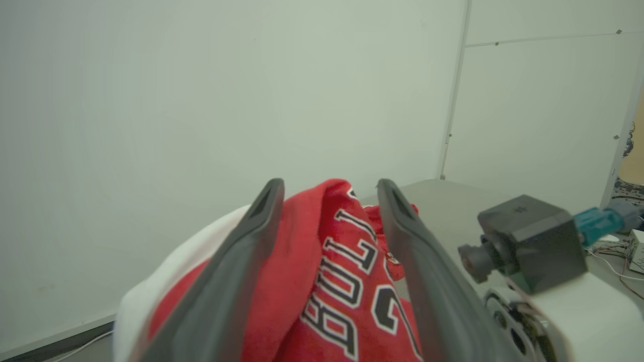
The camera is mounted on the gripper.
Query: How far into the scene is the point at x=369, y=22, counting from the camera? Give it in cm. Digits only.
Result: 100.1
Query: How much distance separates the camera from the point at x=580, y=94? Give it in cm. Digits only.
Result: 81.2
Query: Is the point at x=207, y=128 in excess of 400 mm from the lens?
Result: yes
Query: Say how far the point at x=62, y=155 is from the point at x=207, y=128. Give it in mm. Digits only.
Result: 320
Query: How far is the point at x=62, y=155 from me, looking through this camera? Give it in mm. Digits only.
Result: 507
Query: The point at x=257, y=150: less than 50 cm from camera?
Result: no
